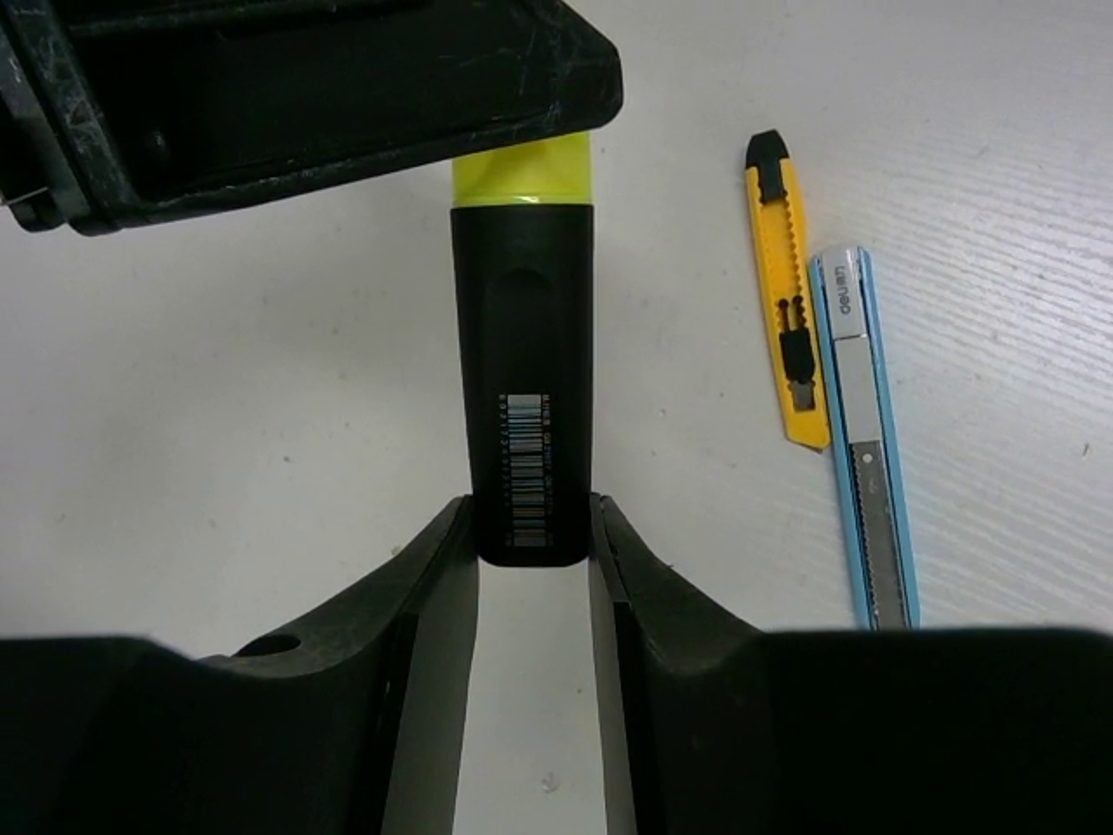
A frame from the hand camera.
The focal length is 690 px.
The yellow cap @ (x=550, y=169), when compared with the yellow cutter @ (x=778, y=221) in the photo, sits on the left.
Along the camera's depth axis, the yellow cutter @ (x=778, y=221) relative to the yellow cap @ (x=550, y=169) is farther.
